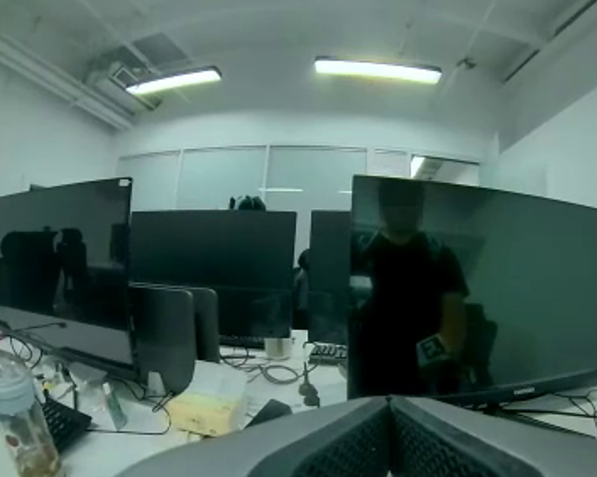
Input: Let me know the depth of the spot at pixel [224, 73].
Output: Maybe 3.51 m.
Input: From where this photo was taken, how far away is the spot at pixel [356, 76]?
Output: That's 3.10 m.
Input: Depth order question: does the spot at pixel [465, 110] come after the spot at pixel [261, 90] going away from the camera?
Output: nope
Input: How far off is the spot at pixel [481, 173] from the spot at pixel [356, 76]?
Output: Roughly 2.08 m.
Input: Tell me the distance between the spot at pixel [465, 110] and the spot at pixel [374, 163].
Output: My estimate is 1.46 m.
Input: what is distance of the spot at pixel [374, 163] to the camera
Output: Around 3.06 m.
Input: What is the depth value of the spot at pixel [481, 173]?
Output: Its depth is about 2.73 m.
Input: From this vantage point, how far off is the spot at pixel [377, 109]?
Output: Roughly 3.04 m.
